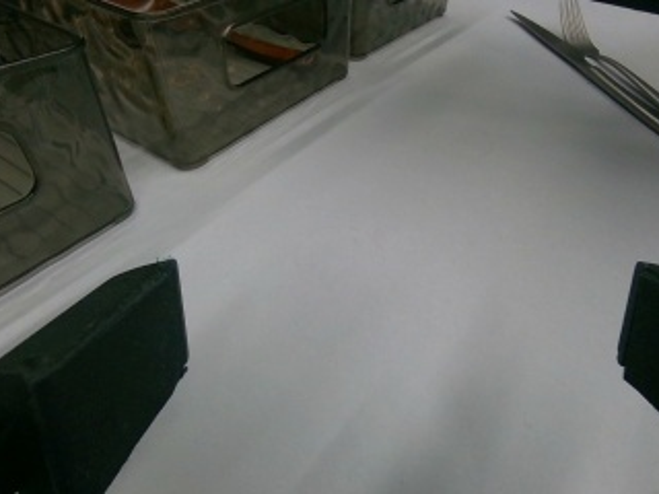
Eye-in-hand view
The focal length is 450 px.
Estimate how far from the lens the surface at (x=452, y=97) is. 29.8cm
Estimate how far from the lens the surface at (x=573, y=155) is. 25.3cm
Estimate how far from the lens the surface at (x=579, y=470) is. 13.0cm
Estimate how far from the lens the surface at (x=608, y=68) is. 32.7cm
Estimate how far from the lens the surface at (x=379, y=280) is. 18.4cm
Estimate how far from the lens the surface at (x=517, y=68) is. 33.5cm
Quick one: depth of the surface at (x=517, y=289)? 18.1cm
